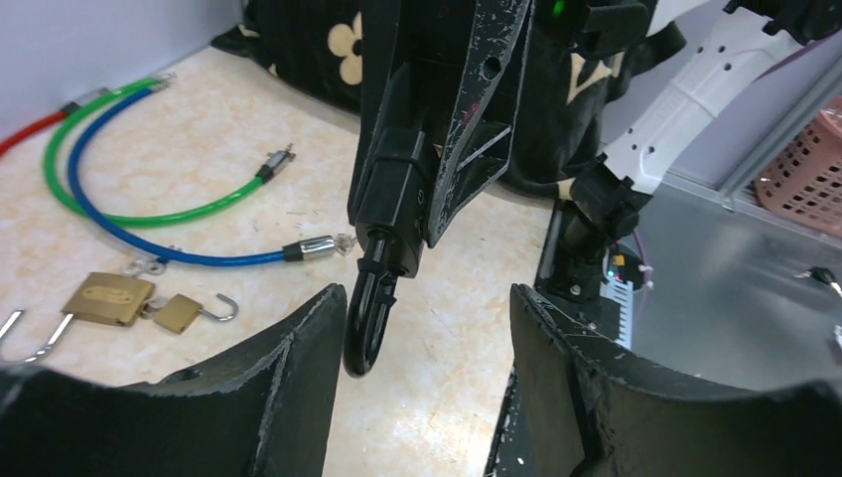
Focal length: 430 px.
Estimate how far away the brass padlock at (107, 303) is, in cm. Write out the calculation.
True span ≈ 5.3 cm
Edges: (104, 323), (113, 274)
Span in the image = √((113 - 104)² + (323 - 274)²) = 50 px
Depth = focal length · true span / span in the image = 430 · 5.3 / 50 = 45.6 cm
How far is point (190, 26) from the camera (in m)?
0.793
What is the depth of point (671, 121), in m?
0.458
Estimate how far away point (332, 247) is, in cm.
53.9
